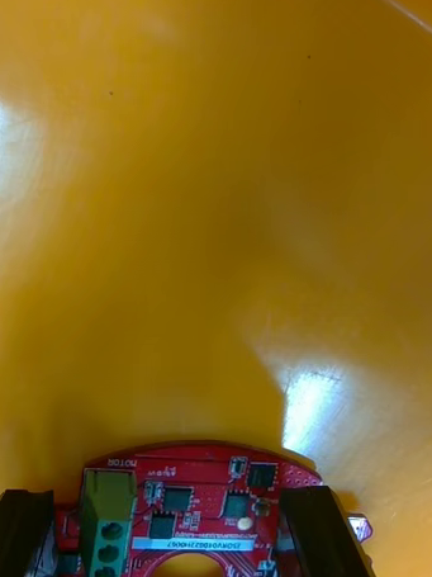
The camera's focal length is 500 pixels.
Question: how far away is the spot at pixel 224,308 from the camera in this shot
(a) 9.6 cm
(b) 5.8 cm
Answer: a

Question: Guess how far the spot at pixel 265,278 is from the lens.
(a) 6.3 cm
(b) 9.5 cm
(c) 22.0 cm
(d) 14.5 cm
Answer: b

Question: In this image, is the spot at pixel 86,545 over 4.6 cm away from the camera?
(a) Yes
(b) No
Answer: a

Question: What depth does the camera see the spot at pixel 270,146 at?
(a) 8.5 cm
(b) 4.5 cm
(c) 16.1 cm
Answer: a

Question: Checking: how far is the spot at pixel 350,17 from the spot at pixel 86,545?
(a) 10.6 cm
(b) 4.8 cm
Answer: a

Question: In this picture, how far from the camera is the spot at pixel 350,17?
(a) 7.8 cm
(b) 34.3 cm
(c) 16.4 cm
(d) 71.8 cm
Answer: a

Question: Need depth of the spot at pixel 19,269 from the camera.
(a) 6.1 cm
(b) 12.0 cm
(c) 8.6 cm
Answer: c

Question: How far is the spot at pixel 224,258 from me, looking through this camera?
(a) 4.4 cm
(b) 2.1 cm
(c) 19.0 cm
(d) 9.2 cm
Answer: d

